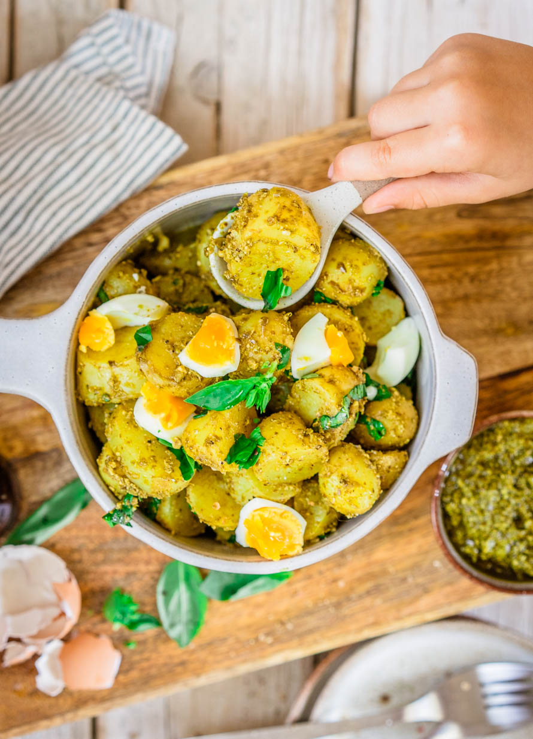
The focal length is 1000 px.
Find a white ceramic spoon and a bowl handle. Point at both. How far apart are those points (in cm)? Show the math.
White ceramic spoon: at (327, 221), depth ~ 52.2 cm
Bowl handle: at (453, 400), depth ~ 52.3 cm
Offset across the image ~ 11.4 cm
Depth offset = 52.3 - 52.2 = 0.1 cm
Straight-line distance = sqrt(offset across the image**2 + depth offset**2) = sqrt(11.4**2 + 0.1**2) = 11.4 cm
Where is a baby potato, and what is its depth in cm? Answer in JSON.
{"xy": [270, 240], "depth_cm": 49.0}
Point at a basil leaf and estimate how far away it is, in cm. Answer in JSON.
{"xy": [239, 584], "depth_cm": 61.7}
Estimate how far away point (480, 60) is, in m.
0.529
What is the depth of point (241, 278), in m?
0.508
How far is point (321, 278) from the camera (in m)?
0.530
